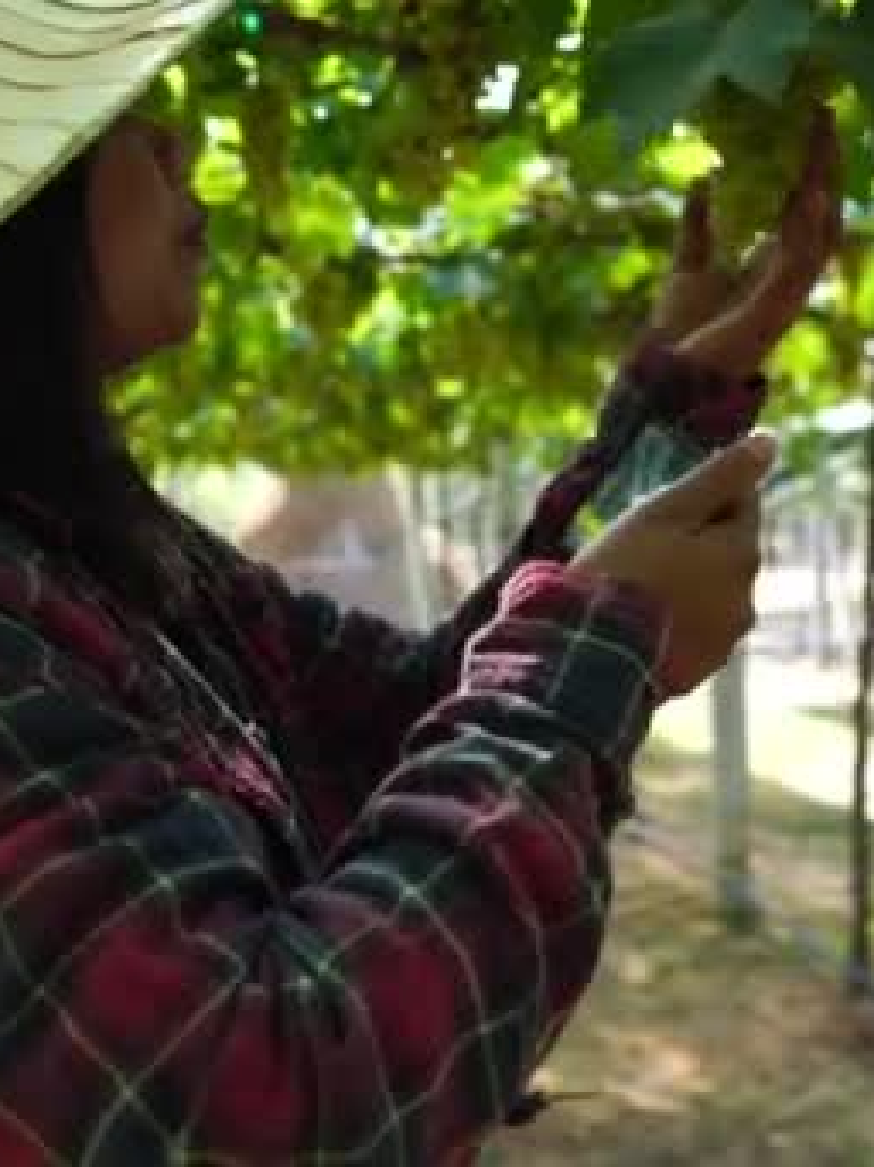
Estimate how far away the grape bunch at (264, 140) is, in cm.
297.7
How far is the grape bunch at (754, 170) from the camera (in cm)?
112.7
